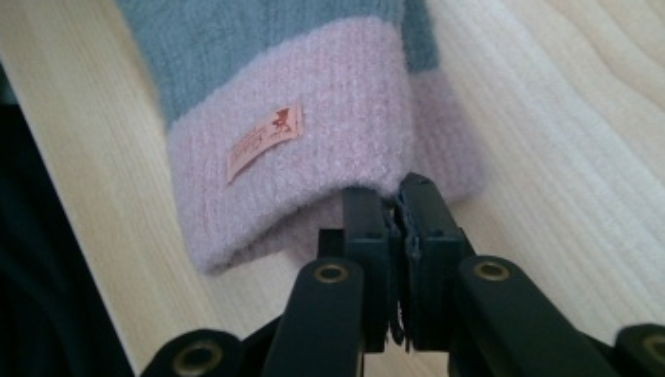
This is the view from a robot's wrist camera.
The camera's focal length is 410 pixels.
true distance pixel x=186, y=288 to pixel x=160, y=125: 3 inches
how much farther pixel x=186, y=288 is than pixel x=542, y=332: 5 inches
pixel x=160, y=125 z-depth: 7 inches
